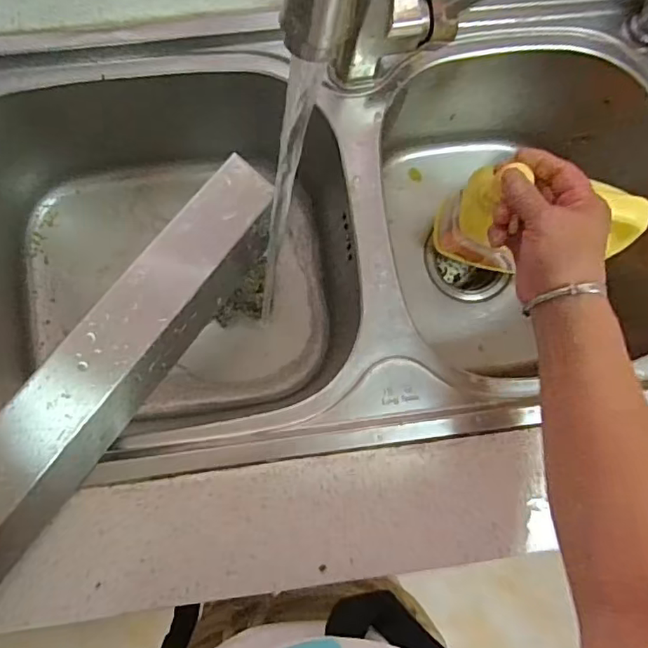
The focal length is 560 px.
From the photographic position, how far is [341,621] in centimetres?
41.7

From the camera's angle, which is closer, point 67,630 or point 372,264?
point 372,264

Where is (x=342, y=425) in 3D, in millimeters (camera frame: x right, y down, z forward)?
(14, 86, 470)

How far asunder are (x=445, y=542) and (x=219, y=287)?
0.922 feet

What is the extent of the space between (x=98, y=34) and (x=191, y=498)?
0.414 meters

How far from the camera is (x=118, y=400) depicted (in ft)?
1.395

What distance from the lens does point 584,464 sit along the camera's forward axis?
0.361m

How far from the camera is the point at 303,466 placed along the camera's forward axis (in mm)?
446

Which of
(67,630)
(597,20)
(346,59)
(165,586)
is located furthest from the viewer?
(67,630)

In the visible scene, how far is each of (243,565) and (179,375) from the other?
0.265m

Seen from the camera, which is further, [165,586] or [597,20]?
[597,20]

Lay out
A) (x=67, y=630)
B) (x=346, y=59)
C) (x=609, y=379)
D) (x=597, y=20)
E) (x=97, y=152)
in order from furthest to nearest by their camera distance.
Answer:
(x=67, y=630), (x=97, y=152), (x=597, y=20), (x=346, y=59), (x=609, y=379)

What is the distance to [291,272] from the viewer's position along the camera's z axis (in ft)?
2.251

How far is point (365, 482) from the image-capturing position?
1.475 feet

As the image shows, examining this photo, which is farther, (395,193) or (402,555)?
(395,193)

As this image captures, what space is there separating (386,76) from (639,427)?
36.3cm

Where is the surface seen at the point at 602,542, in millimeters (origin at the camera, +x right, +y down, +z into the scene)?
(163, 130, 337)

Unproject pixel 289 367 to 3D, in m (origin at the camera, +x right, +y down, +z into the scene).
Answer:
(-0.042, 0.052, 0.649)

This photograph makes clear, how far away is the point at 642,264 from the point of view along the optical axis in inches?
22.39

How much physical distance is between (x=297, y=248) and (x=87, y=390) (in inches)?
13.53

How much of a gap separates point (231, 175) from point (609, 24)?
388 millimetres

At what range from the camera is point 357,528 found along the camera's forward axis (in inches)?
17.53

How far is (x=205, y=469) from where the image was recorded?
0.444 metres
